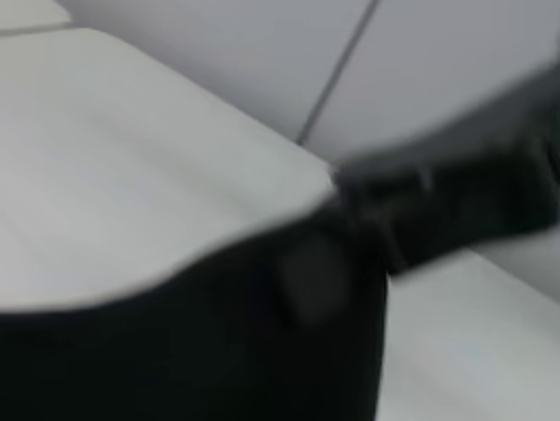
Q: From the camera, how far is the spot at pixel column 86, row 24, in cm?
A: About 88.5 cm from the camera.
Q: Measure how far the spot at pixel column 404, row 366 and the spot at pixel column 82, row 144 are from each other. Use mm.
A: Looks like 195 mm.
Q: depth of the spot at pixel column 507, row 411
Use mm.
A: 620 mm from the camera.
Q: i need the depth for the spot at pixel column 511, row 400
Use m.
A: About 0.634 m from the camera.
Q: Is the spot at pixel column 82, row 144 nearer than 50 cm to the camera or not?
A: Nope.
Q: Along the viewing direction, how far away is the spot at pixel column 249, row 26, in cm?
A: Its depth is about 85.7 cm.
